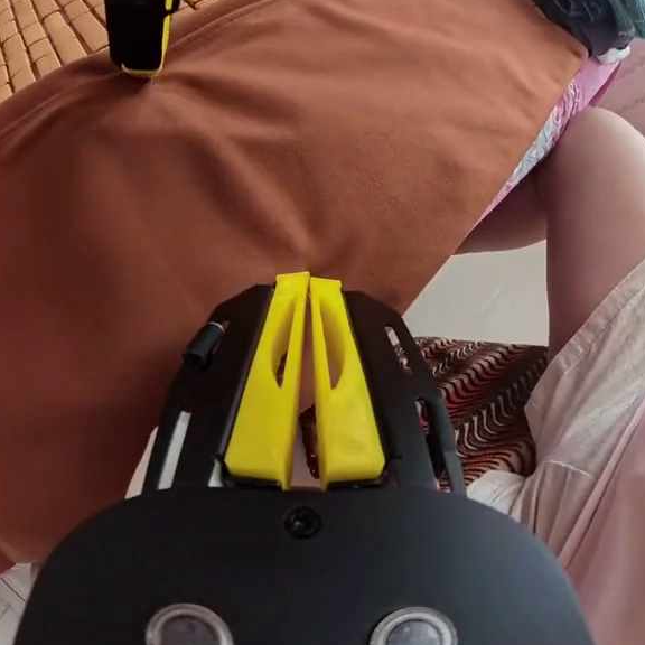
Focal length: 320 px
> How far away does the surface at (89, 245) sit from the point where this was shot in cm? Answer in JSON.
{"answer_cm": 14.6}
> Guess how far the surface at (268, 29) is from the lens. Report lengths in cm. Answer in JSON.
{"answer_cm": 17.4}
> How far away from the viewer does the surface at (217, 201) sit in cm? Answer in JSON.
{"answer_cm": 17.0}
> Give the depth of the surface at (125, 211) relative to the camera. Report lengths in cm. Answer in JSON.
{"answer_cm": 15.4}
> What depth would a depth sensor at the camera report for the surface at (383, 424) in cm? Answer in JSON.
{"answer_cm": 7.4}
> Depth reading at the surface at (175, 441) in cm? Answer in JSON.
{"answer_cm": 6.7}
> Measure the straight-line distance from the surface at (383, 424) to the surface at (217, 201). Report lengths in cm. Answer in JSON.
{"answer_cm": 15.5}
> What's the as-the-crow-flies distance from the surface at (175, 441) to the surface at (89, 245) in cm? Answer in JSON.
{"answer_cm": 14.4}
